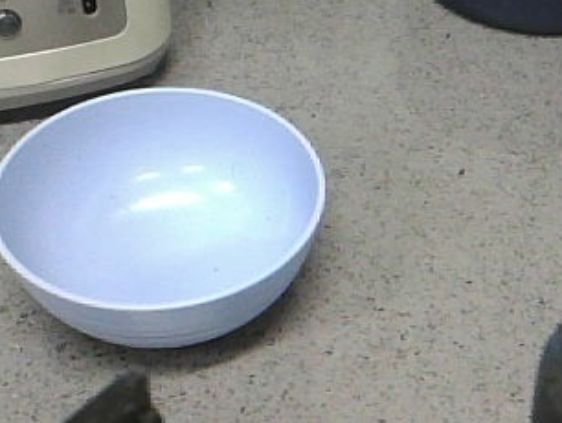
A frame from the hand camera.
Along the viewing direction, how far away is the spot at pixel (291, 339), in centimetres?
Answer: 38.8 centimeters.
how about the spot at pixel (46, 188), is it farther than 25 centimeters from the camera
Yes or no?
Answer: Yes.
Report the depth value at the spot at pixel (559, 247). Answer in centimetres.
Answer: 42.5 centimeters.
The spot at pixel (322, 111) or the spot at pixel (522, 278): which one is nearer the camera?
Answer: The spot at pixel (522, 278).
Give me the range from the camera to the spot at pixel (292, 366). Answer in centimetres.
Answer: 37.7 centimeters.
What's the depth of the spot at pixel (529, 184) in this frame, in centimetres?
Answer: 45.9 centimeters.
